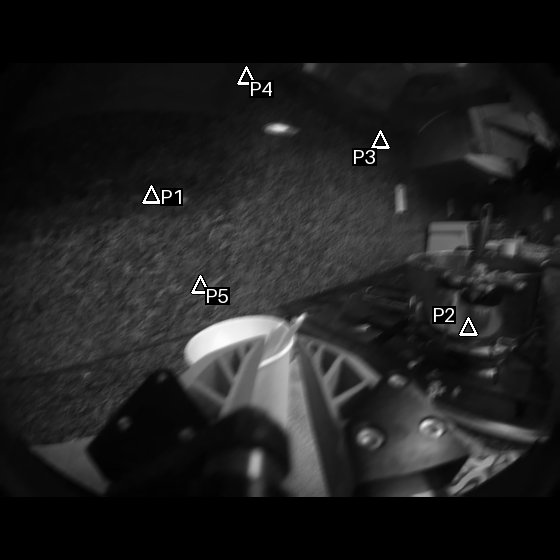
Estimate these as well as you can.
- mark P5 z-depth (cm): 43.6
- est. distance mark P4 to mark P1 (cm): 26.2
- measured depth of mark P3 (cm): 73.1
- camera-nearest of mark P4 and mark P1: mark P4
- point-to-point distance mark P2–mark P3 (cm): 79.5
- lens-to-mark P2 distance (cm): 22.7
